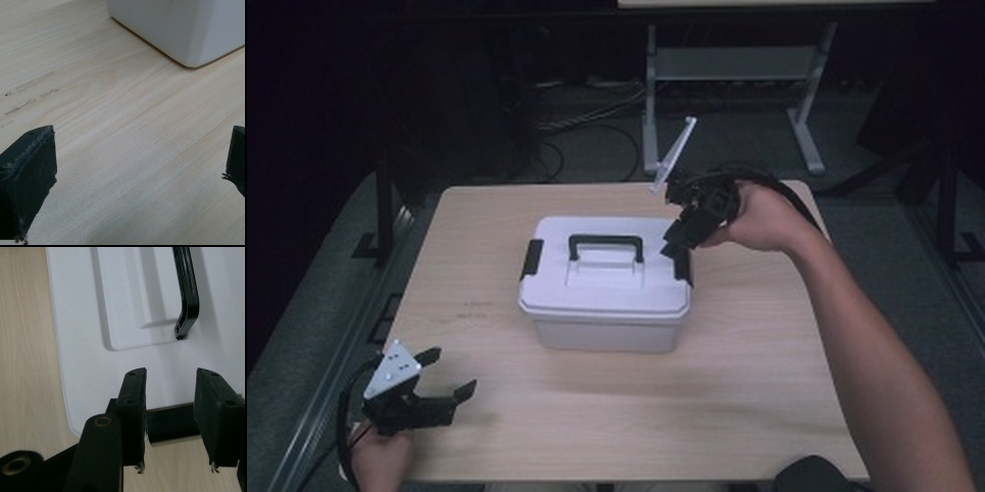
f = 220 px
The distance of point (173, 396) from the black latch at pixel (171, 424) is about 18 mm.
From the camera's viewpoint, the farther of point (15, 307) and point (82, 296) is point (15, 307).
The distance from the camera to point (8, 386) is 321 mm.
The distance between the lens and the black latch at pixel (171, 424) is 146 mm.
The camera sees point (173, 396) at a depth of 148 mm.
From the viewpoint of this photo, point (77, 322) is 162 mm away.
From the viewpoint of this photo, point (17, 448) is 311 mm away.
